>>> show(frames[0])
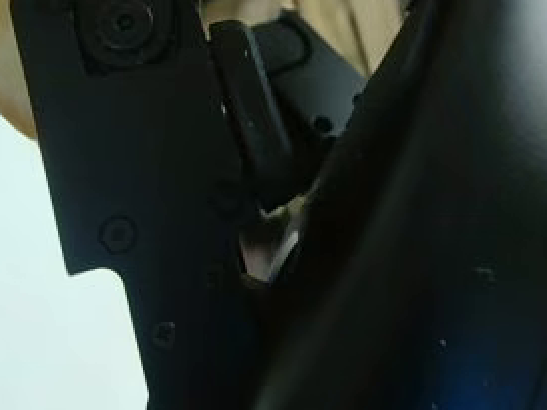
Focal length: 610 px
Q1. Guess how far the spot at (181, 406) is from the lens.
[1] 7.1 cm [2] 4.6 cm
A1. [1]

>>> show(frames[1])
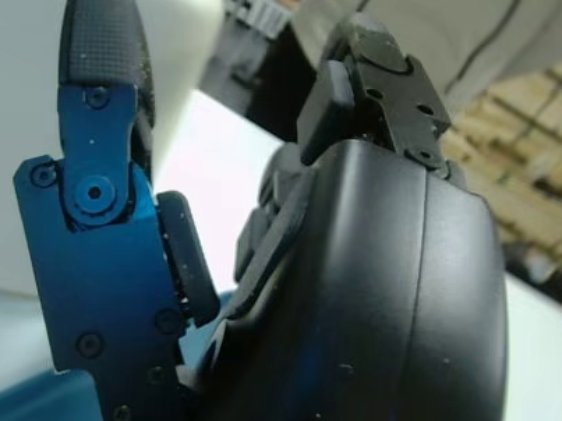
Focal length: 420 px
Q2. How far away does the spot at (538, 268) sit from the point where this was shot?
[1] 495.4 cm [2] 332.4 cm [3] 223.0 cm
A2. [2]

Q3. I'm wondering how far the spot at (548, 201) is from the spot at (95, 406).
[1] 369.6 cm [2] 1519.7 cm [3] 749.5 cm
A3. [1]

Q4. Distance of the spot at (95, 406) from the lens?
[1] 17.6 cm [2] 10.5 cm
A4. [1]

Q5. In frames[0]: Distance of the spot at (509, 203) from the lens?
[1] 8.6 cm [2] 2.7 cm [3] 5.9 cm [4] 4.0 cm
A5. [3]

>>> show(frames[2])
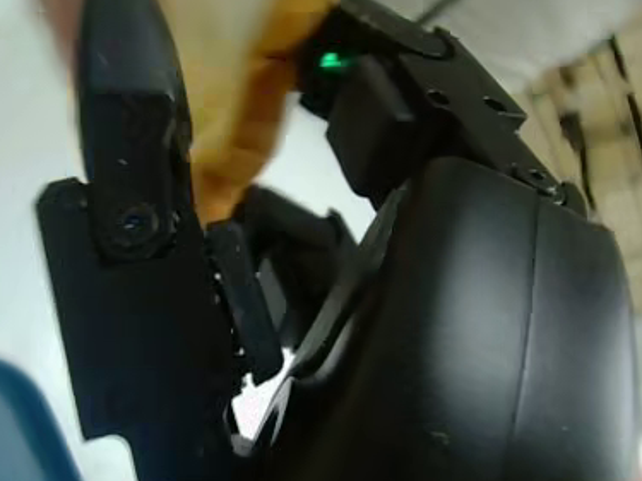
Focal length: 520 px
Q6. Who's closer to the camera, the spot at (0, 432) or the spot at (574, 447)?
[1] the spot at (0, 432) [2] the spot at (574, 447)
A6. [2]

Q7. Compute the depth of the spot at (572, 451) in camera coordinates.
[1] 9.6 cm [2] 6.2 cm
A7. [2]

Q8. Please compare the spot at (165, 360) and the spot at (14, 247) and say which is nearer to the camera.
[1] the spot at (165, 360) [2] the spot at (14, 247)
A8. [1]

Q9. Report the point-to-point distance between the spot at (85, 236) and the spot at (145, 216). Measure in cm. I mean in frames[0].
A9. 0.7 cm

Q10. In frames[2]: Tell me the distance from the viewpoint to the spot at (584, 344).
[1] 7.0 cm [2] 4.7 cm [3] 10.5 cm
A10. [1]

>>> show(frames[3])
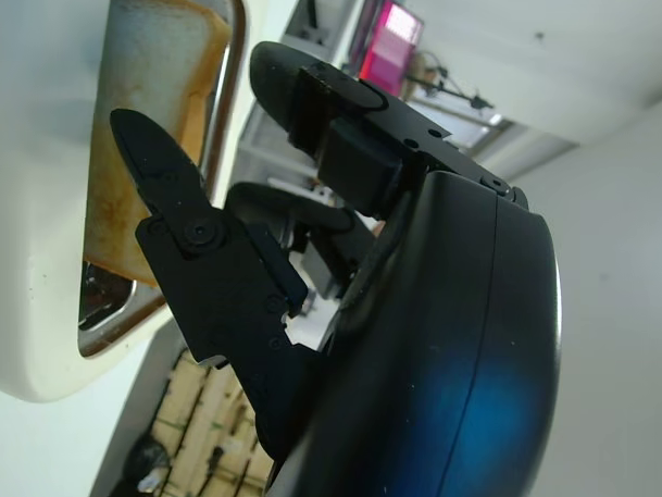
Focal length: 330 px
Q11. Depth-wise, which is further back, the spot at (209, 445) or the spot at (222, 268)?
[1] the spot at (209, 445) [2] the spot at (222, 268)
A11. [1]

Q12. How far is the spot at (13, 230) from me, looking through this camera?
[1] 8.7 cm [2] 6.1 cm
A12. [1]

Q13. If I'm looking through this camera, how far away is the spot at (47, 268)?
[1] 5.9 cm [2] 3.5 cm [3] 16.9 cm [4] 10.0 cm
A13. [4]

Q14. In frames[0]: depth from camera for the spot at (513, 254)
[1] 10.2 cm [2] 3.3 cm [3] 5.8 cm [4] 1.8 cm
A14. [3]

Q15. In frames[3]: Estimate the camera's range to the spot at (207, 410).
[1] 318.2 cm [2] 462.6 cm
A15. [1]

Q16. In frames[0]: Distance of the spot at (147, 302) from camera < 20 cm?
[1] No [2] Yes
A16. [2]

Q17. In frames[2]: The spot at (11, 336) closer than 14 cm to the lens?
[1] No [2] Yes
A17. [1]

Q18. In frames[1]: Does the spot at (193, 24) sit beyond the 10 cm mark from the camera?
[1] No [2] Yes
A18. [2]

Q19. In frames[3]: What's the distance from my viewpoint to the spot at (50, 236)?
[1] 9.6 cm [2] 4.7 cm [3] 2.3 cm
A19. [1]

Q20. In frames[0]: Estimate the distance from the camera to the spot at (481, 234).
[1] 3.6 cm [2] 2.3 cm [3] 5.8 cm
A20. [3]

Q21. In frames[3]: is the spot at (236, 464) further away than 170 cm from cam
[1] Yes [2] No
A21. [1]

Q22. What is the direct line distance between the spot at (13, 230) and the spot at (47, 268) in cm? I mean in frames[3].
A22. 1.7 cm

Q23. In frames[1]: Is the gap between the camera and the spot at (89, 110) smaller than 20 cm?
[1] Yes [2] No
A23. [1]

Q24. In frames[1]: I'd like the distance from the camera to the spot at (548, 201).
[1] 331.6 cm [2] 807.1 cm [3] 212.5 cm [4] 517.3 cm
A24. [1]

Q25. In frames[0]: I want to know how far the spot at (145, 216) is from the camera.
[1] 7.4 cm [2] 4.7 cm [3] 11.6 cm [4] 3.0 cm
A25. [1]

